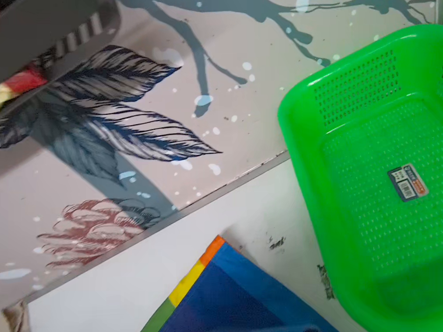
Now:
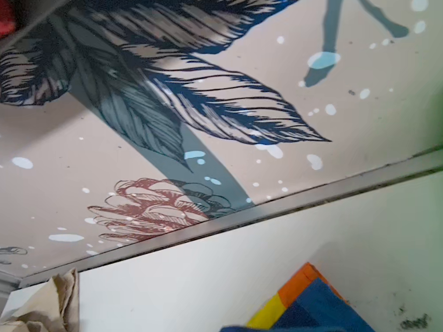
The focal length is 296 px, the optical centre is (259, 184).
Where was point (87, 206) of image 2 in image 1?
[36, 235]
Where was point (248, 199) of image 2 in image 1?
[173, 206]
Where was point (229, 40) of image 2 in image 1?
[143, 92]
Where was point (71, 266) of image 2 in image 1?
[16, 305]
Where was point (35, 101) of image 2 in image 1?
[1, 145]
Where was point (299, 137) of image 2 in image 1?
[200, 152]
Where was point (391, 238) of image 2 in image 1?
[263, 203]
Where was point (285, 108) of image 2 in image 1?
[186, 132]
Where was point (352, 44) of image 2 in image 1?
[218, 89]
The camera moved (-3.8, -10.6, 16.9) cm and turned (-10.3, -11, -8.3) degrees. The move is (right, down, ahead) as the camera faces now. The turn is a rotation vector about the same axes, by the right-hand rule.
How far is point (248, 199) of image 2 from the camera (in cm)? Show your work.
In image 1: (173, 206)
Lens distortion: small
Corrected for the turn = (173, 206) rotated by (10.3, 11, 8.3) degrees = (233, 145)
Disparity in y = 145 - 199 = -54 px
Pixels from centre = 145 - 184 = -39 px
Depth = (focal length * move down - pixels from centre * move ahead) / disparity = (296 * (-10.6) - (-39) * 16.9) / (-54) = (-3137.6 - (-659.1)) / (-54) = -2478.5 / (-54) = 45.9 cm
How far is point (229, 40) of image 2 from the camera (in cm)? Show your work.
In image 1: (143, 92)
Lens distortion: small, but non-square pixels can throw off triangulation
Estimated depth ≈ 27.3 cm
